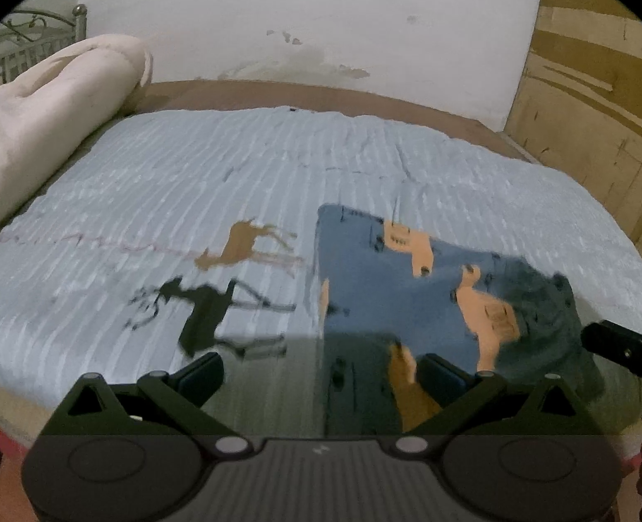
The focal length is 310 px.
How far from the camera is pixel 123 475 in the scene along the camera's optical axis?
1.51 inches

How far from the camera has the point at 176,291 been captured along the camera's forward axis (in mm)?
199

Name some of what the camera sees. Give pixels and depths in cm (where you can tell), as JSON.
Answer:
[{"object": "pale blue striped bedspread", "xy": [237, 169], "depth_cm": 37.4}, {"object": "rolled cream duvet", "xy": [51, 123]}, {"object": "wooden panel", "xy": [588, 98]}]

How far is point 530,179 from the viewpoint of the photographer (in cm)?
52.7

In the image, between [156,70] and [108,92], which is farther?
[156,70]

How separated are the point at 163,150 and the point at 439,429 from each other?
496 millimetres

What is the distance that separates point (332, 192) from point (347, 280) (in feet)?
0.57

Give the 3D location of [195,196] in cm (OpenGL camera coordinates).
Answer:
(-13.7, 7.2, -31.1)

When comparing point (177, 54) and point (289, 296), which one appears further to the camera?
point (177, 54)

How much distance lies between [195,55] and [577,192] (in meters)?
1.59

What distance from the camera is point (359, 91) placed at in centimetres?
124.5

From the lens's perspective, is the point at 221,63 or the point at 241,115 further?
the point at 221,63

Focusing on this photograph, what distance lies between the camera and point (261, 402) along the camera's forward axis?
145 millimetres

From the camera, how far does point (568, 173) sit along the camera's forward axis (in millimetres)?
848

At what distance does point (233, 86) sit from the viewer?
42.44 inches

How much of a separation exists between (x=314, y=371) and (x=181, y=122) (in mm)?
557

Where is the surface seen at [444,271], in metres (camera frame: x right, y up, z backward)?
(0.091, -0.007, -0.215)

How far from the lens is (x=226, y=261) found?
0.756 feet
